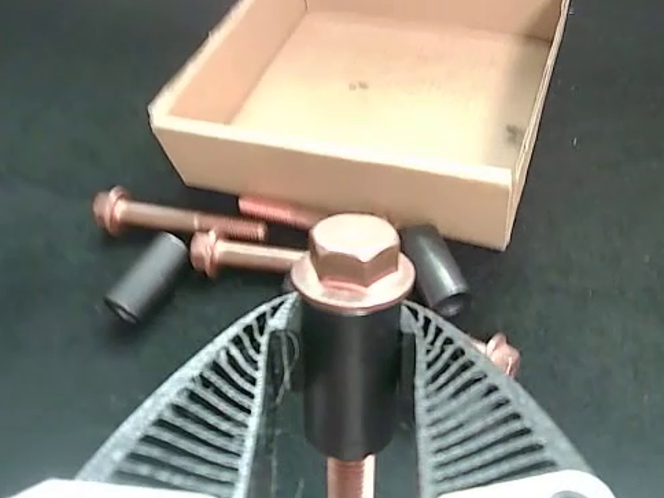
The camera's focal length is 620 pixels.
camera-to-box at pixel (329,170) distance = 24.7 cm.
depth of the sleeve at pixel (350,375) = 11.6 cm.
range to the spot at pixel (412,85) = 32.6 cm.
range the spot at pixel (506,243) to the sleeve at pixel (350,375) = 15.5 cm.
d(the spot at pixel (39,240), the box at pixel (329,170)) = 14.5 cm.
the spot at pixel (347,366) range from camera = 11.4 cm.
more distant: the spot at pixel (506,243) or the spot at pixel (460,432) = The spot at pixel (506,243).
